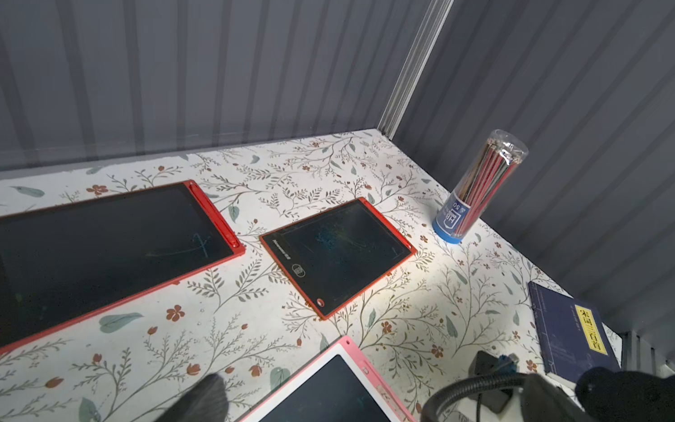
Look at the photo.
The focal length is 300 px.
> does the camera sit more than 48 inches from the tube at (482, 185)
Answer yes or no.
No
> Depth estimate for pixel (424, 44), please. (in inches) Just the number.
28.9
> Pixel (287, 9) or pixel (285, 392), which one's closer?
pixel (285, 392)
> Please tell me the depth of pixel (38, 237) as seen from the camera. (in inches) Just the number.
13.6
> From where the camera sits, does pixel (74, 121) lie nearer than pixel (375, 410)? Answer yes or no.
No
